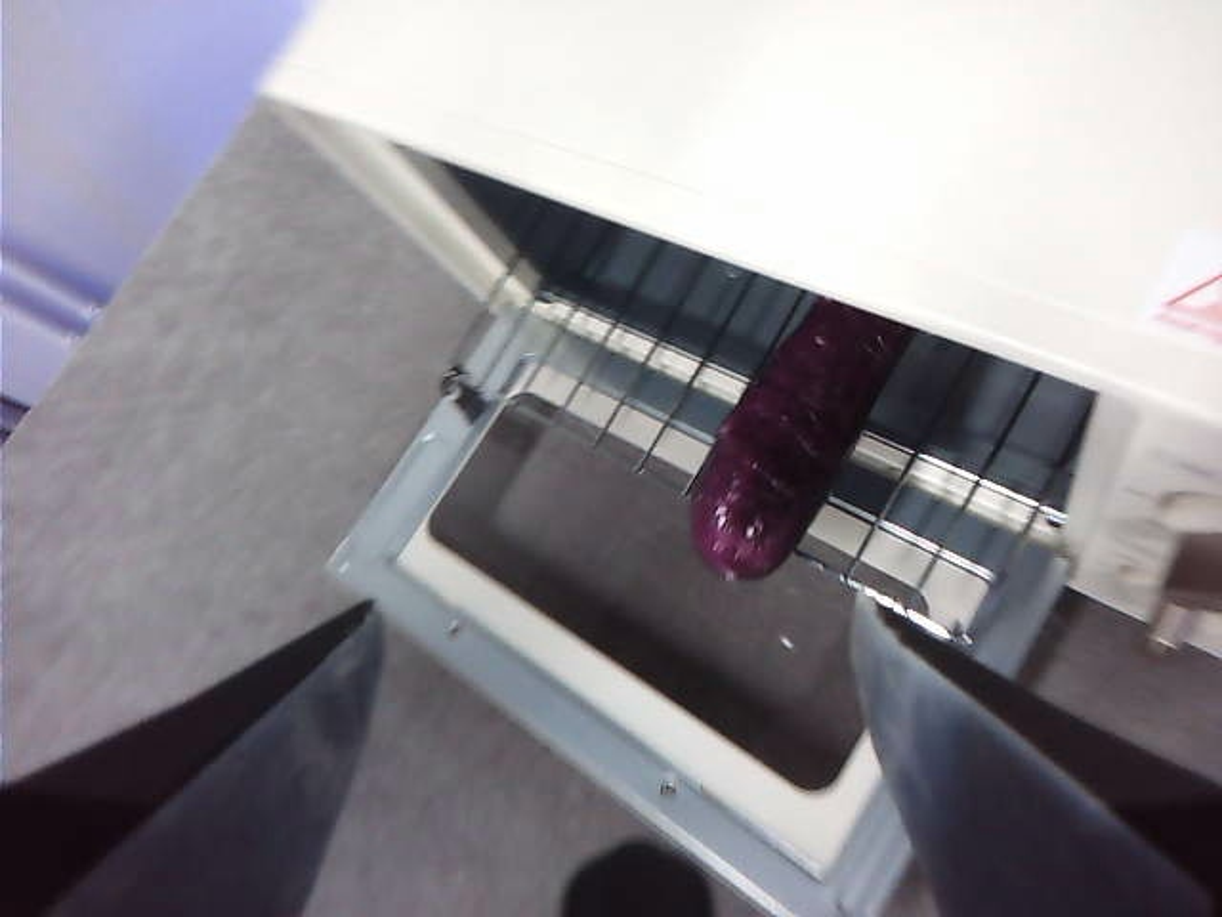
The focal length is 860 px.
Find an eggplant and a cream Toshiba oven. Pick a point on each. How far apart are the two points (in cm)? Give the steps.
Eggplant: at (787, 438), depth ~ 28.2 cm
Cream Toshiba oven: at (652, 180), depth ~ 22.3 cm
Gap across the image ~ 8.0 cm
Depth gap = 28.2 - 22.3 = 5.9 cm
Straight-line distance = sqrt(gap across the image**2 + depth gap**2) = sqrt(8.0**2 + 5.9**2) = 9.9 cm
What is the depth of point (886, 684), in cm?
11.8
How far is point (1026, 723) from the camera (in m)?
0.094
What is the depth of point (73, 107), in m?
1.089
